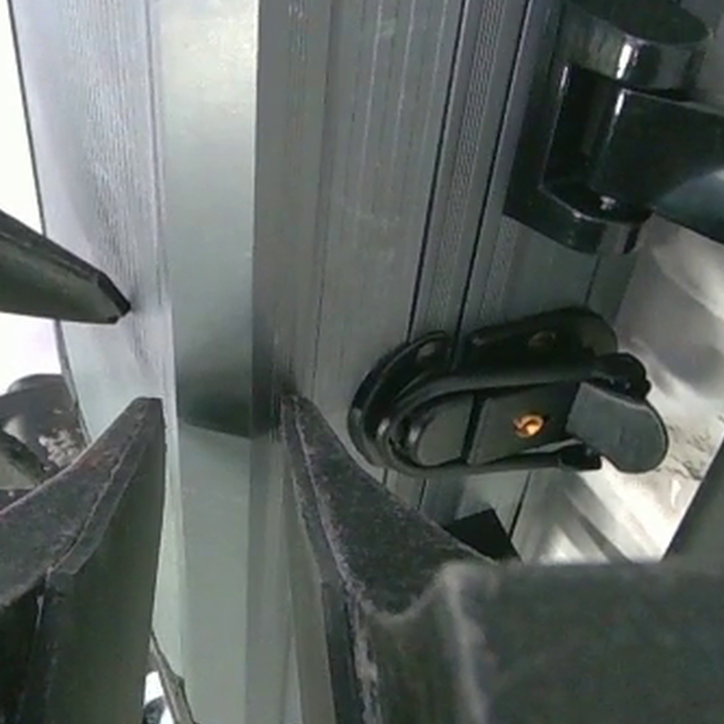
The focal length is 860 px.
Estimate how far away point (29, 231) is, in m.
0.186
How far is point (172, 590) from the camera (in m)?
0.211
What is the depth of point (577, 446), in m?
0.170
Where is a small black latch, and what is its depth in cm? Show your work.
Location: (540, 392)
Edges: (356, 395), (645, 389)
Apparent size = √((645 − 356)² + (395 − 389)²) = 289 px
Real size ≈ 5.4 cm
Depth = focal length × real size ÷ apparent size = 860 × 5.4 ÷ 289 = 16.1 cm
